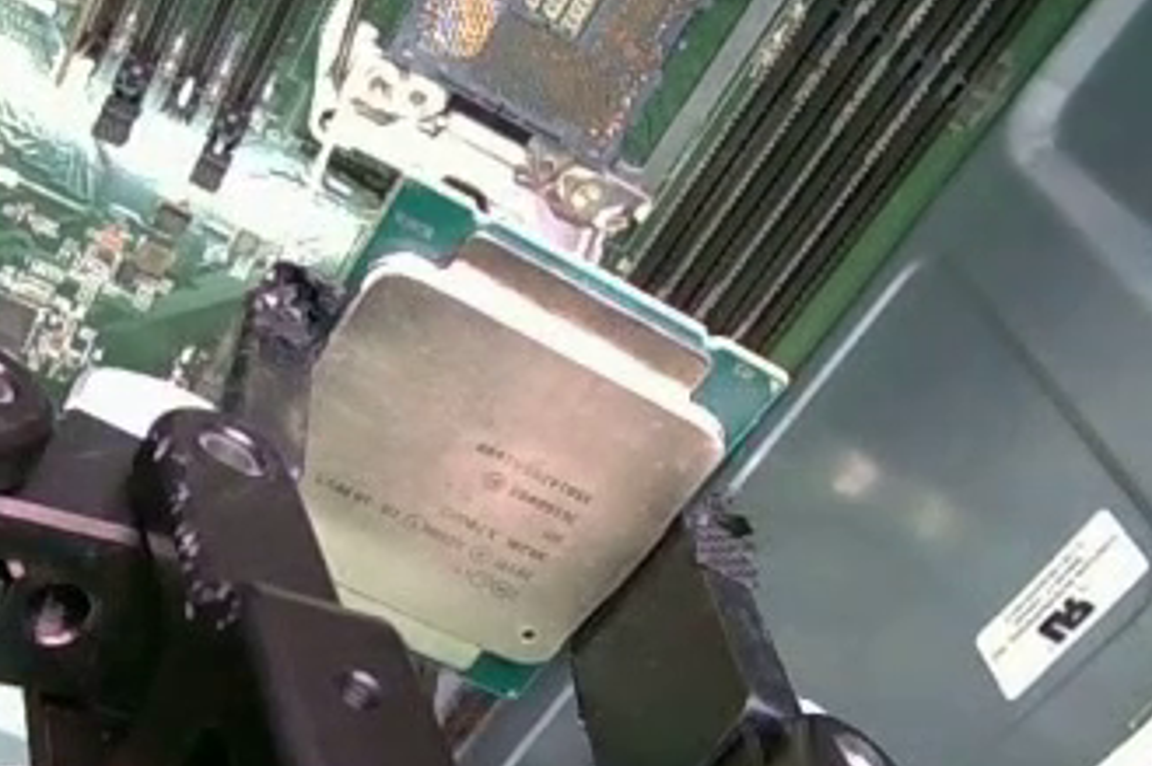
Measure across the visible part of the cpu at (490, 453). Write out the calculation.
True span ≈ 4.2 cm
Opposite edges: (317, 360), (653, 541)
Span in pixels = √((653 − 317)² + (541 − 360)²) = 382 px
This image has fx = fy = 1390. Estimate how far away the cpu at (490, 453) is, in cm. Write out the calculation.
Distance = focal length × true span / span in pixels = 1390 × 4.2 / 382 = 15.3 cm
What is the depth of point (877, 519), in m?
0.269
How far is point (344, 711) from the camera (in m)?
0.085
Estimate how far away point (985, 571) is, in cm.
23.4
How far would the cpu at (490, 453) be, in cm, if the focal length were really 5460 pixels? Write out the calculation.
Distance = focal length × true span / span in pixels = 5460 × 4.2 / 382 = 60.0 cm
